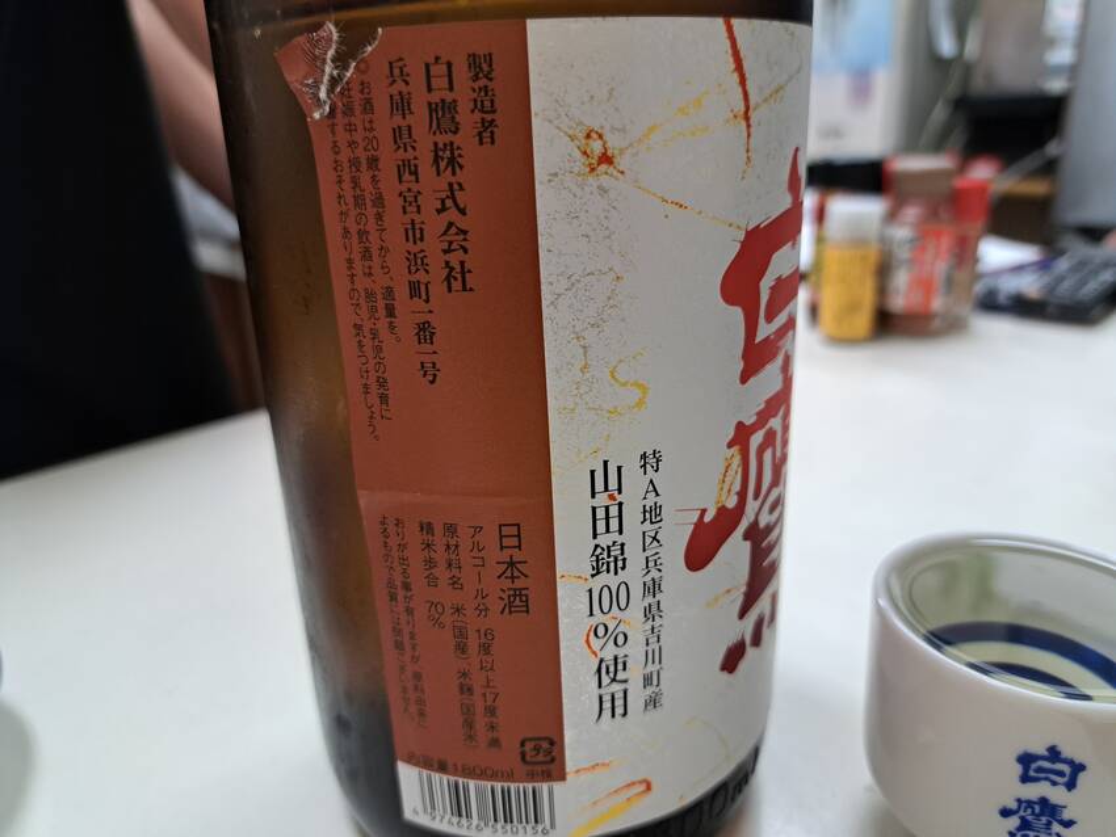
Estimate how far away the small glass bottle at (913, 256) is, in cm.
57.6
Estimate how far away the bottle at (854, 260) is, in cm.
56.7
